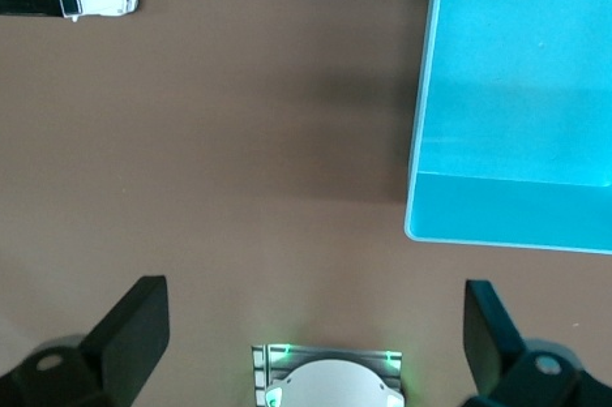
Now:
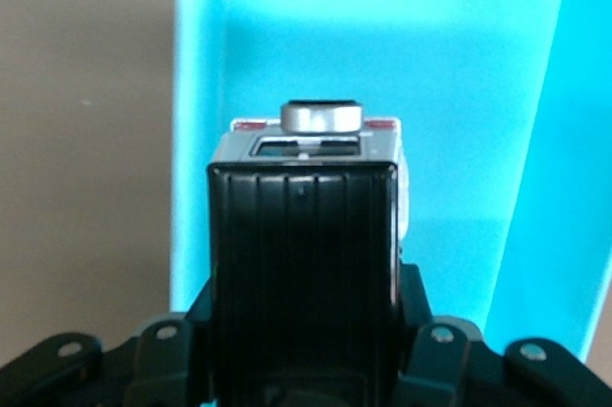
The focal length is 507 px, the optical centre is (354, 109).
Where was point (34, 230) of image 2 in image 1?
[303, 84]
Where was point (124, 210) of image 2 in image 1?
[361, 73]
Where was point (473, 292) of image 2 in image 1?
[607, 149]
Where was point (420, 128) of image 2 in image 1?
[577, 17]
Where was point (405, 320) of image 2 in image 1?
on the gripper
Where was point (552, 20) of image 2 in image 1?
out of view
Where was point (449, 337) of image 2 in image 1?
on the gripper
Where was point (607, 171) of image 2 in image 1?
out of view
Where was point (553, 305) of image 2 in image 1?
out of view
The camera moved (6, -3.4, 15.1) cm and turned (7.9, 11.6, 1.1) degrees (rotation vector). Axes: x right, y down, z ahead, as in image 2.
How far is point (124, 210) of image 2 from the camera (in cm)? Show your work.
Match in image 1: (361, 73)
Lens distortion: small
Without the rotation = (361, 73) rotated by (-7.9, -11.6, -1.1) degrees = (257, 144)
Disparity in x = 257 − 124 = 133 px
Pixels from centre = 257 − 354 = -97 px
Depth = (focal length × move right − pixels from centre × move ahead) / disparity = (507 × 6 − (-97) × 15.1) / 133 = (3042 − (-1464.7)) / 133 = 4506.7 / 133 = 33.9 cm
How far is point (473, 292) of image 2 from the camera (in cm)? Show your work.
Match in image 1: (607, 149)
Lens distortion: small
Without the rotation = (607, 149) rotated by (-7.9, -11.6, -1.1) degrees = (494, 211)
Disparity in y = 211 − 292 = -81 px
Pixels from centre = 211 − 109 = 102 px
Depth = (focal length × move down − pixels from centre × move ahead) / disparity = (507 × (-3.4) − 102 × 15.1) / (-81) = (-1723.8 − 1540.2) / (-81) = -3264 / (-81) = 40.3 cm
